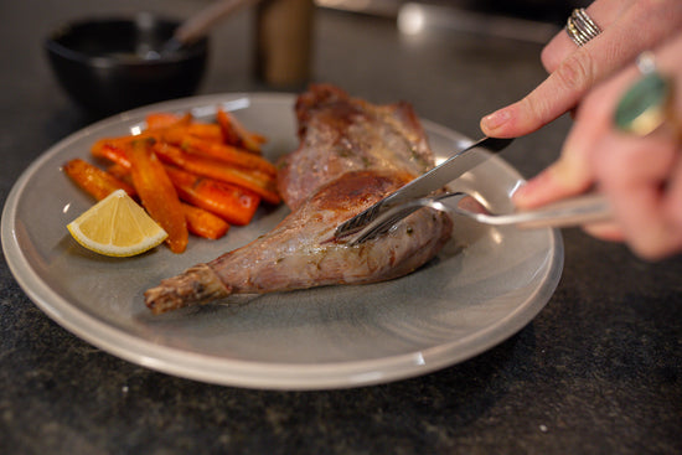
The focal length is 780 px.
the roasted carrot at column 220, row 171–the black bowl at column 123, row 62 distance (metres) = 0.12
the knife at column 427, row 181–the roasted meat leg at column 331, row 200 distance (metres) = 0.05
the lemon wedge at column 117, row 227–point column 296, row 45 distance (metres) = 0.32
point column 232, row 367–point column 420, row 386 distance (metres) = 0.10
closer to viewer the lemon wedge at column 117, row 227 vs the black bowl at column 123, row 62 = lemon wedge
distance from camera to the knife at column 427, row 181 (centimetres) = 40
